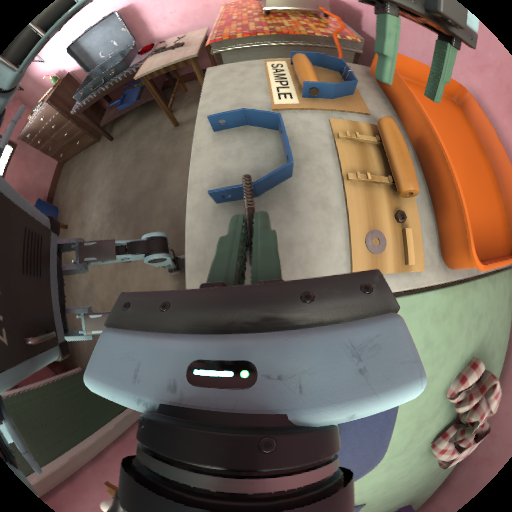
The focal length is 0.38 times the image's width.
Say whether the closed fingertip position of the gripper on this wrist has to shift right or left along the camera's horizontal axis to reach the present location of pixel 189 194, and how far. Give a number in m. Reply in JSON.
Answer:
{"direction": "left", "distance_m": 0.074}

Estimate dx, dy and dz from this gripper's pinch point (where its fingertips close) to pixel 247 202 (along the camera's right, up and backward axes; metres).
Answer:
(-0.003, 0.017, 0.002)

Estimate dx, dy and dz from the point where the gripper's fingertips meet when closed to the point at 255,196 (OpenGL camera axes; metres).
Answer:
(0.003, 0.037, -0.048)

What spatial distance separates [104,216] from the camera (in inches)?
45.73

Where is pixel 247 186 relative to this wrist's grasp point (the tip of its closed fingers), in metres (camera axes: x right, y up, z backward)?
(-0.003, 0.031, 0.001)

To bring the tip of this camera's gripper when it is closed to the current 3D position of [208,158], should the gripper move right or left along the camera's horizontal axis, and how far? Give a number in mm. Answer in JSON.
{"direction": "left", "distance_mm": 54}

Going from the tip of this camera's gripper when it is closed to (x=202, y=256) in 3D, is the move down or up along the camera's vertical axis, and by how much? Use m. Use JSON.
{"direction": "down", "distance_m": 0.025}

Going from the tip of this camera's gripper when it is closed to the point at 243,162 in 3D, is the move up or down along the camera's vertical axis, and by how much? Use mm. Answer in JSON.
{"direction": "up", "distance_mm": 83}

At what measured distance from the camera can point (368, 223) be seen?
0.591 feet

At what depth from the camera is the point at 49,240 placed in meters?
0.268

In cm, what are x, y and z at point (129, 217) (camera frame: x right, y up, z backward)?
(-86.1, 26.2, -112.6)

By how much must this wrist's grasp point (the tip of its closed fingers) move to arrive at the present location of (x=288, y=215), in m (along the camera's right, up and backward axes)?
(0.037, 0.017, -0.045)

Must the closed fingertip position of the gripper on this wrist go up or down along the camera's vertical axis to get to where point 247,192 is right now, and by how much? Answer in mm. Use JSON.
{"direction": "up", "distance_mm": 25}

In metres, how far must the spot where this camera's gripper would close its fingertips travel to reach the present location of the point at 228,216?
0.060

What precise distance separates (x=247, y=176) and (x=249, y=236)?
5.1cm

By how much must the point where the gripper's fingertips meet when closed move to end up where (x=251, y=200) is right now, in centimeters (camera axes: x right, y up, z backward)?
(0.0, 1.9, 0.2)

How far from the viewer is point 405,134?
0.626 ft

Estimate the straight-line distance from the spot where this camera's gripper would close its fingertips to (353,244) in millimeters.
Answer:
106
